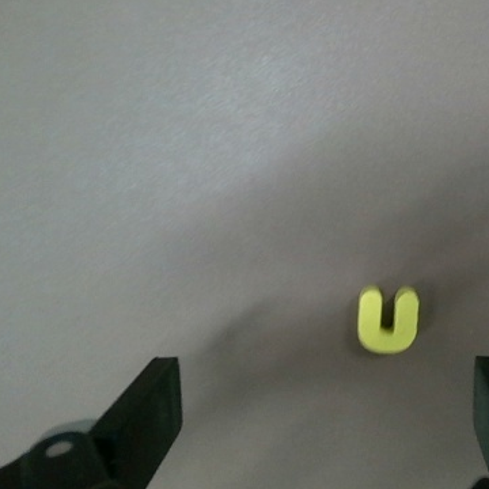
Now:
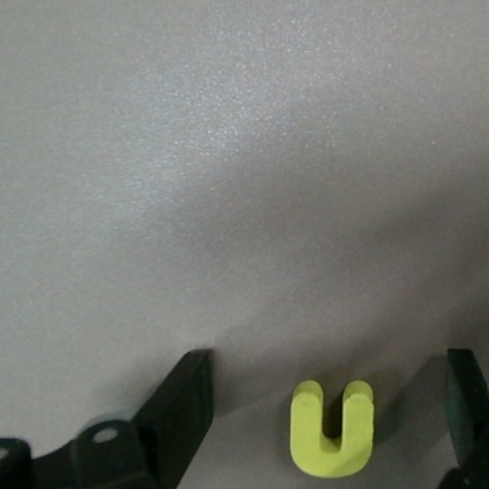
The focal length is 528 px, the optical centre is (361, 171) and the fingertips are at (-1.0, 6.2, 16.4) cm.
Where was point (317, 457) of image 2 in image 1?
[377, 337]
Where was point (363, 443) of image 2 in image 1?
[409, 329]
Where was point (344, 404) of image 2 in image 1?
[396, 302]
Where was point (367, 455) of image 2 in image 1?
[412, 337]
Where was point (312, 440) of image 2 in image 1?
[374, 324]
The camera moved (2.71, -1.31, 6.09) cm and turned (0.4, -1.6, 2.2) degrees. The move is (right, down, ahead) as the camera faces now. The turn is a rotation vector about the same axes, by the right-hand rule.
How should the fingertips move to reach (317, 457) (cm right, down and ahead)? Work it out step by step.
In image 1: (377, 337)
Lens distortion: small
Corrected for the turn = (377, 337) rotated by (-0.4, 1.6, -2.2) degrees = (398, 340)
Shift in y = 340 - 457 = -117 px
Pixels from centre = 340 - 171 = 169 px
Depth = (focal length * move down - pixels from centre * move ahead) / shift = (528 * (-1.31) - 169 * 6.09) / (-117) = (-691.68 - 1029.21) / (-117) = -1720.89 / (-117) = 14.7 cm
Right of the camera = (x - centre x) * depth / focal length = (317 - 361) * 14.7 / 528 = -1.2 cm
Down from the camera = (y - centre y) * depth / focal length = (457 - 171) * 14.7 / 528 = 8.0 cm
From the fingertips = (right, down, depth) - fingertips = (-1.2, 8.0, 14.7) - (-1.0, 6.2, 16.4) = (-0.2, 1.8, -1.7) cm
Between the fingers? maybe
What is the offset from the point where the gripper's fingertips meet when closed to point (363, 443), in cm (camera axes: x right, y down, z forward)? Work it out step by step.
In image 1: (409, 329)
Lens distortion: small
Corrected for the turn = (409, 329) rotated by (-0.4, 1.6, -2.2) degrees = (430, 331)
Shift in y = 331 - 443 = -112 px
Pixels from centre = 331 - 171 = 160 px
Depth = (focal length * move down - pixels from centre * move ahead) / shift = (528 * (-1.31) - 160 * 6.09) / (-112) = (-691.68 - 974.4) / (-112) = -1666.08 / (-112) = 14.9 cm
Right of the camera = (x - centre x) * depth / focal length = (363 - 361) * 14.9 / 528 = 0.1 cm
Down from the camera = (y - centre y) * depth / focal length = (443 - 171) * 14.9 / 528 = 7.7 cm
From the fingertips = (right, down, depth) - fingertips = (0.1, 7.7, 14.9) - (-1.0, 6.2, 16.4) = (1.1, 1.5, -1.5) cm
Between the fingers? maybe
